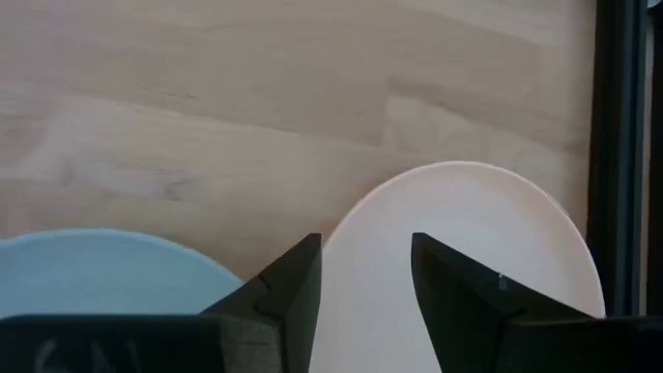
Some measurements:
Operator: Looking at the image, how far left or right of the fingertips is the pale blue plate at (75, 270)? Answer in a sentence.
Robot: The arm's lateral step to align the jaws with the pale blue plate at (75, 270) is 124 millimetres left.
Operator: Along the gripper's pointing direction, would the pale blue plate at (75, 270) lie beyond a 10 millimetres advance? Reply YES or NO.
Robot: YES
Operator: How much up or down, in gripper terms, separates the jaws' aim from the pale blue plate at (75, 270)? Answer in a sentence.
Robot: The TCP, moving up or down in the tool frame to center on the pale blue plate at (75, 270), needs to go 30 millimetres down.
